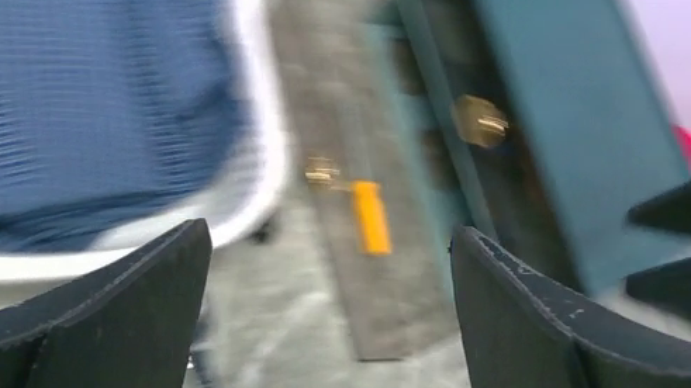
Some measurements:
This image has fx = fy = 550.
Would a person carrying the brass knob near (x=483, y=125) over to the blue striped cloth near (x=73, y=104) have to move it toward the right or the left side of the photo?
left

After a forward step of 10 cm, would the gripper's fingertips sit short of the blue striped cloth near (x=73, y=104)?
yes

